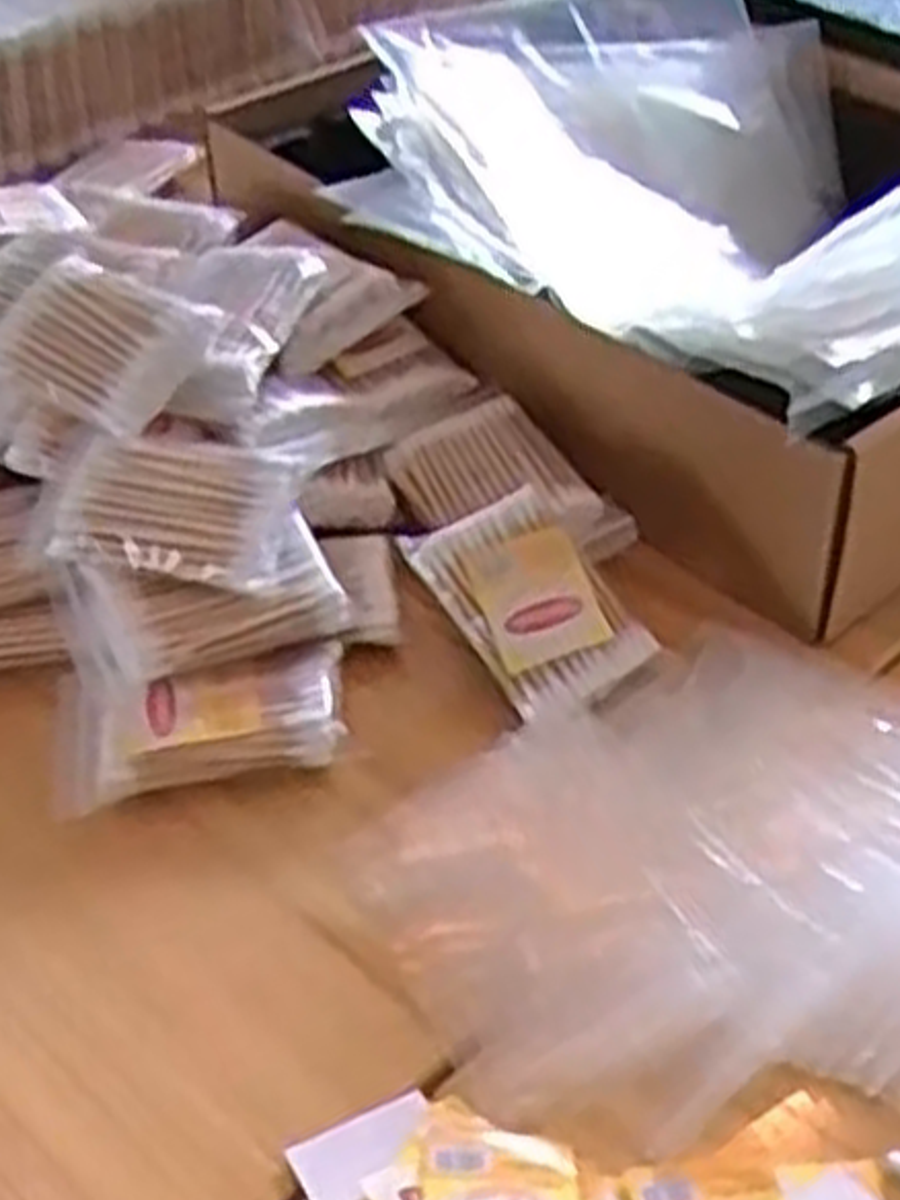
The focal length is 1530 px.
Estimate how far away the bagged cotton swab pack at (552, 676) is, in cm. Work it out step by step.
Edges: (502, 497), (589, 704)
True span: about 7.5 cm
Span in pixels = sqrt((589 - 502)^2 + (704 - 497)^2) = 225 px
Depth = focal length * true span / span in pixels = 1530 * 7.5 / 225 = 51.0 cm
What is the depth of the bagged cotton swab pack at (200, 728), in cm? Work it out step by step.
Edges: (56, 747), (342, 711)
True span: about 9.3 cm
Span in pixels = sqrt((342 - 56)^2 + (747 - 711)^2) = 288 px
Depth = focal length * true span / span in pixels = 1530 * 9.3 / 288 = 49.4 cm
